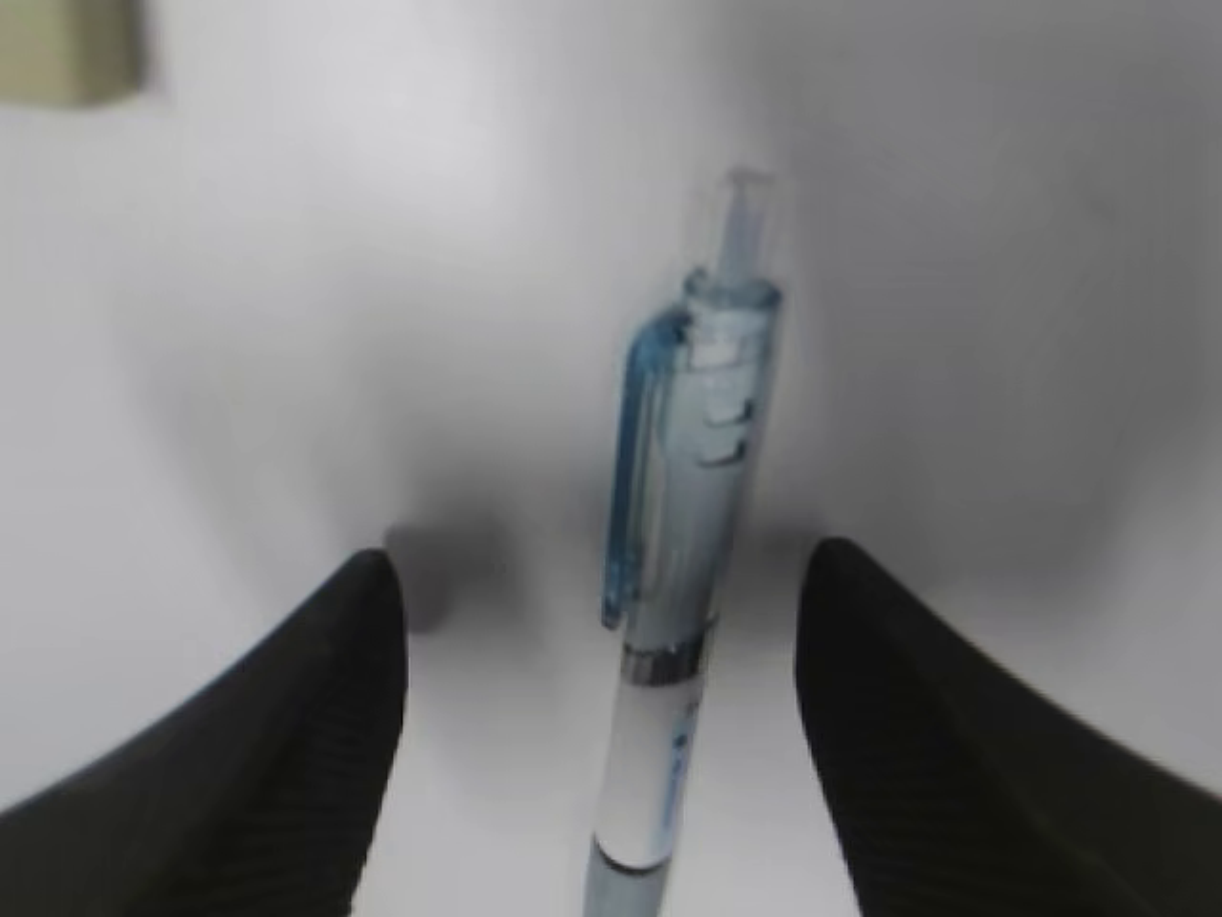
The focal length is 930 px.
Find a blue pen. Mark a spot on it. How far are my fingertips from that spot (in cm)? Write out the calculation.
Where the fingertips would meet: pixel (606, 620), depth ≈ 12.1 cm
Blue pen: pixel (697, 377), depth ≈ 11.0 cm
Ahead = object depth - fingertip depth = 11.0 - 12.1 = -1.1 cm
Right of the fingertips ≈ 1.1 cm
Down from the fingertips ≈ -3.1 cm
Total distance = √(ahead² + right² + down²) = √((-1.1)² + 1.1² + (-3.1)²) = 3.5 cm
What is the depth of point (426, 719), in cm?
13.6
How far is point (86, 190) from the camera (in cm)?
10.2
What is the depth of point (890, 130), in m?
0.10
